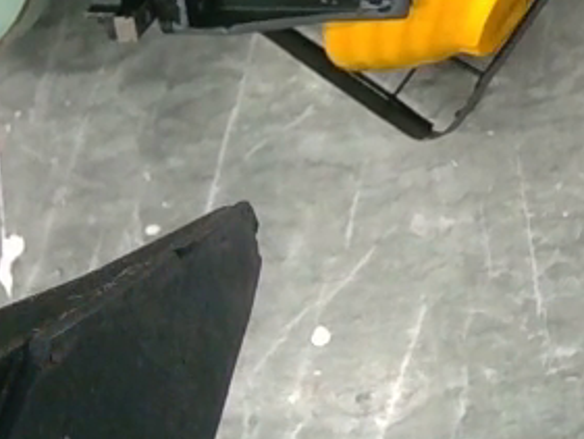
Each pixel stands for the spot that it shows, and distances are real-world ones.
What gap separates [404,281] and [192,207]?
0.120 meters

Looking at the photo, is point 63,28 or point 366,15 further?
point 63,28

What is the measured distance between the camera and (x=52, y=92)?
528mm

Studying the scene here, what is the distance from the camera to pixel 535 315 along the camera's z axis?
1.514ft

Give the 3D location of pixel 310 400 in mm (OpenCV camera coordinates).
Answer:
(13, 95, 507)

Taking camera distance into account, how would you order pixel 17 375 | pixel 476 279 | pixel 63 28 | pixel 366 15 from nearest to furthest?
pixel 17 375 → pixel 366 15 → pixel 476 279 → pixel 63 28

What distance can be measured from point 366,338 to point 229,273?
35.5 cm

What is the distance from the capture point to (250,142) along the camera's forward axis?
0.496 meters

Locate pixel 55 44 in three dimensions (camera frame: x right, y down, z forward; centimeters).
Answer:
(-12.3, -9.5, 52.3)

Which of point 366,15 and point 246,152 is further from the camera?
point 246,152

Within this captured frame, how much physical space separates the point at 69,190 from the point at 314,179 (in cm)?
13.5

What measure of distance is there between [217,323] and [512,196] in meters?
0.339

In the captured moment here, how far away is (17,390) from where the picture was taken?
0.093m

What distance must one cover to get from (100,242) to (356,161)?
147mm

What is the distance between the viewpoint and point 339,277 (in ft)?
1.614

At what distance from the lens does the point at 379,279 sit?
48.5 centimetres

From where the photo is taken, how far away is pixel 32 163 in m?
0.538

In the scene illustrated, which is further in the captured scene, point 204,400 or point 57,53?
point 57,53

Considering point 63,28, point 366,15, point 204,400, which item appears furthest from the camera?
point 63,28

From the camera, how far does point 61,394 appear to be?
3.94 inches

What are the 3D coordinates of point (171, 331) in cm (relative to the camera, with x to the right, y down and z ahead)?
(-1.4, 1.4, 12.5)

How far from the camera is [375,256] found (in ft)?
1.588

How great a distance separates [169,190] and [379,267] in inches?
4.73
